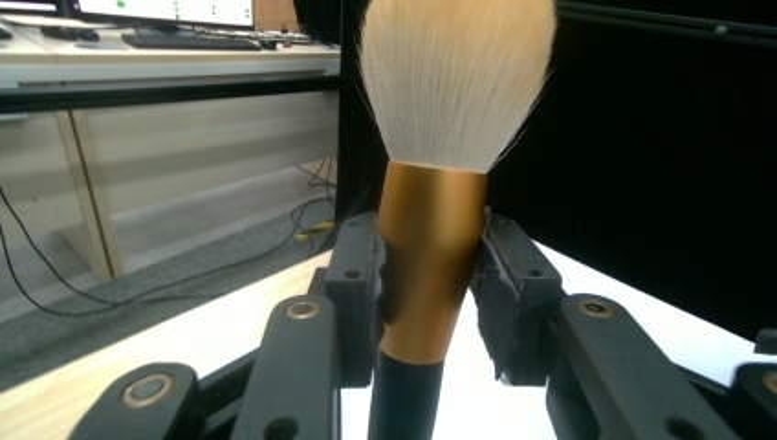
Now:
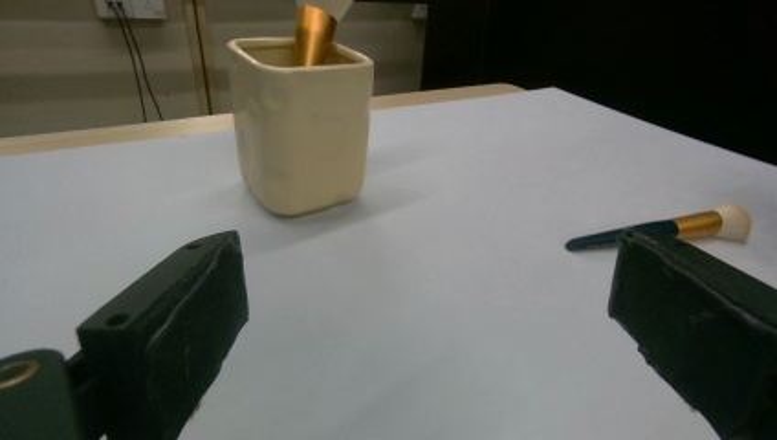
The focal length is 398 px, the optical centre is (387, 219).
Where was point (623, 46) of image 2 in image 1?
[530, 138]
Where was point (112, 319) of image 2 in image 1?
on the gripper
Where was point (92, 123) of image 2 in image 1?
out of view
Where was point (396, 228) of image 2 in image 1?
out of view
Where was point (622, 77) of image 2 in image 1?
[532, 166]
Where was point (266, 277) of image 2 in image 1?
out of view
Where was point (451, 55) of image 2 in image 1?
[366, 134]
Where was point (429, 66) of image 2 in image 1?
[344, 147]
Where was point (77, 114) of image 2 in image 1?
out of view
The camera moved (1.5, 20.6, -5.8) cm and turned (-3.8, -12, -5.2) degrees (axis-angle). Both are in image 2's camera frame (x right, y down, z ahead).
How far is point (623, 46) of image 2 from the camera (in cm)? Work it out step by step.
Same point in image 1: (530, 138)
Lens distortion: small
Without the rotation = (530, 138) rotated by (3.8, 12, 5.2) degrees = (646, 119)
Disparity in y = 119 - 46 = 73 px
Pixels from centre = 119 - 219 = -100 px
Depth = (focal length × move down - pixels from centre × move ahead) / disparity = (398 × 20.6 - (-100) × (-5.8)) / 73 = (8198.8 - 580) / 73 = 7618.8 / 73 = 104.4 cm
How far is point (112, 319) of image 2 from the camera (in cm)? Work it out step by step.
Same point in image 1: it moves with the camera, so can't triangulate
Depth by eye ≈ 5.9 cm
